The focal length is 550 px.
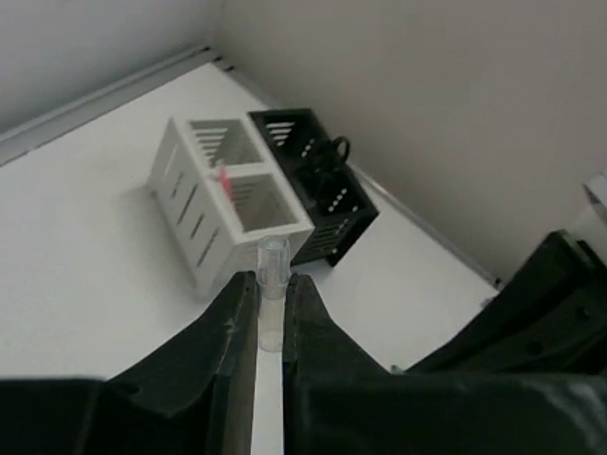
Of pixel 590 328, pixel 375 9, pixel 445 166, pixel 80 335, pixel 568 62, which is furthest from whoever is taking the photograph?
pixel 445 166

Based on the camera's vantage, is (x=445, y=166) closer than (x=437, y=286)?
No

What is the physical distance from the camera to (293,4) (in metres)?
0.906

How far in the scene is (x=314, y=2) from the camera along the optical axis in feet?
2.902

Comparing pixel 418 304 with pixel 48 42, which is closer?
pixel 48 42

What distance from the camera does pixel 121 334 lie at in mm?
591

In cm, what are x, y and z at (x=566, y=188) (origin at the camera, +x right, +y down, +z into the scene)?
(40.4, -6.1, 84.8)

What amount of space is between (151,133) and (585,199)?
65.8 centimetres

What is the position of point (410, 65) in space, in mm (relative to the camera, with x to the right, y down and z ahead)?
(168, -254, 864)

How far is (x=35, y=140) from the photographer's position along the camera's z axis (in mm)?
709

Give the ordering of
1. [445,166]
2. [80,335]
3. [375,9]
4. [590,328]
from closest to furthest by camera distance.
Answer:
[590,328], [80,335], [375,9], [445,166]

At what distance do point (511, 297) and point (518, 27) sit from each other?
57.3cm

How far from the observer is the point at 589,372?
307 millimetres

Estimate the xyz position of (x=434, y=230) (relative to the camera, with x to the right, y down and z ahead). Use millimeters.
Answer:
(223, 5, 943)

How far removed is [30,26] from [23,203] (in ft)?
0.694

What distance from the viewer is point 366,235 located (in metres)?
0.855

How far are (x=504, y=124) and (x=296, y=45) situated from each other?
0.369 meters

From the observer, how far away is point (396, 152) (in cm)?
96.0

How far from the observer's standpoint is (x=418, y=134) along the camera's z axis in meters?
0.921

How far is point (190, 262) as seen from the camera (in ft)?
2.156

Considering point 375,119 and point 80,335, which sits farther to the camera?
point 375,119

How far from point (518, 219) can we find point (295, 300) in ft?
2.869

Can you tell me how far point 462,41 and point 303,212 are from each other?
383 mm
